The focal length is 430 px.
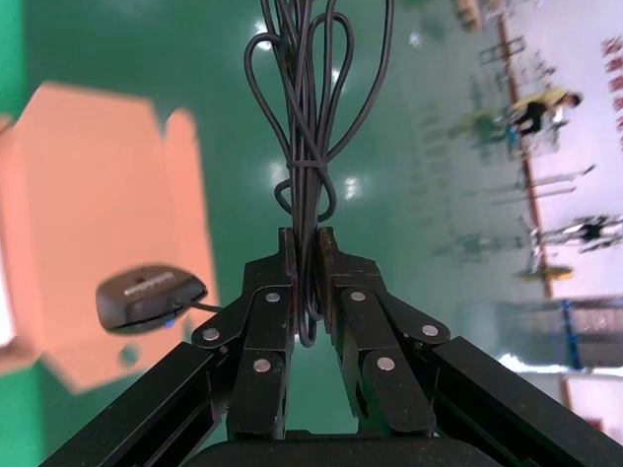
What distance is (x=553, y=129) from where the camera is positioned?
12.837 ft

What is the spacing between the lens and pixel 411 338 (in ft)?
0.33

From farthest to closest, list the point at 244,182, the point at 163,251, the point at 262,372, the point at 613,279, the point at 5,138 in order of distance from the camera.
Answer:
the point at 613,279
the point at 244,182
the point at 163,251
the point at 5,138
the point at 262,372

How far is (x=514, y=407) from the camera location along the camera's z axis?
0.08 meters

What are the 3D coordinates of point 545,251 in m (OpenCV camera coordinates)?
(2.078, 0.164, 3.978)

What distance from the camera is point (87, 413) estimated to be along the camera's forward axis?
1.538 feet

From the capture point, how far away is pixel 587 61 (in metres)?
3.79

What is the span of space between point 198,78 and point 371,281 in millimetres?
688

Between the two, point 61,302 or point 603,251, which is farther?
point 603,251

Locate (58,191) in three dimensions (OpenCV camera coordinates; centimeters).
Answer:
(-26.6, -4.4, 43.2)

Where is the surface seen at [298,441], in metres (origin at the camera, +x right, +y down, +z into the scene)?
(-0.002, 0.033, 0.067)

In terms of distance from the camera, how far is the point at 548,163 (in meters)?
3.94

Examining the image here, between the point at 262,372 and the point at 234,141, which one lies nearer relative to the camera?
the point at 262,372

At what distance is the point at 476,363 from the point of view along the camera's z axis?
9.2 centimetres

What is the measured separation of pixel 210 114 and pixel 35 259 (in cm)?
38.2

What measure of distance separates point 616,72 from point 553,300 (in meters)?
1.98

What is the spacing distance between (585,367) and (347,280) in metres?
4.56

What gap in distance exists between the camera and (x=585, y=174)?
383.0 centimetres

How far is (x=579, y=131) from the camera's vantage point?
383.4cm

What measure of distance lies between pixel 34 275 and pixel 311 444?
1.431 ft

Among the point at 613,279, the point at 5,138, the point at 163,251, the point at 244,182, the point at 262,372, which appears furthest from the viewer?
the point at 613,279

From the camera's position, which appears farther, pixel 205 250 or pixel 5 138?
pixel 205 250

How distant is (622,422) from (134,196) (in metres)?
4.59
